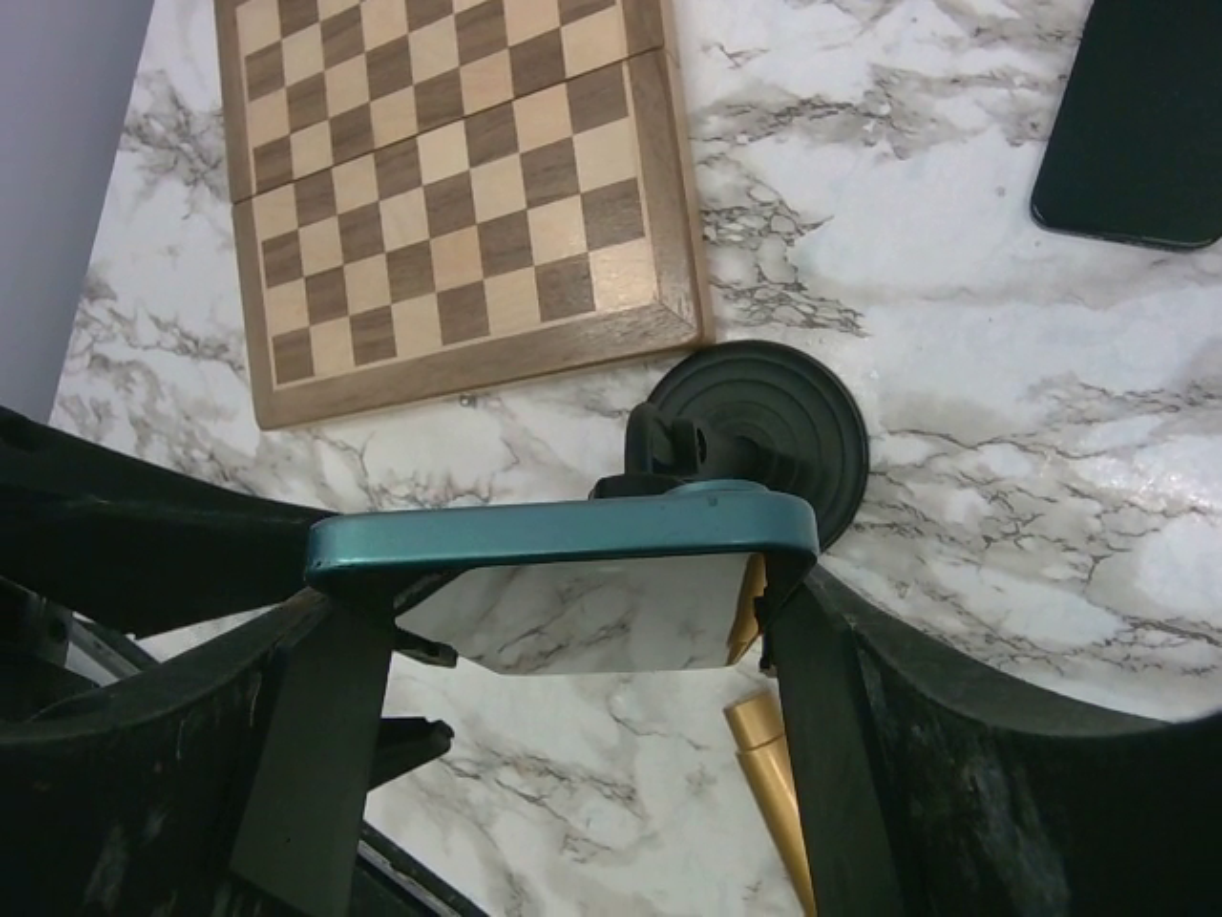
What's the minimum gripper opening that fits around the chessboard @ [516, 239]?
around 0.144m
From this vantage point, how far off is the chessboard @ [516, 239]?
around 0.387m
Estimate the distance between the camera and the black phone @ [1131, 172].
around 0.299m
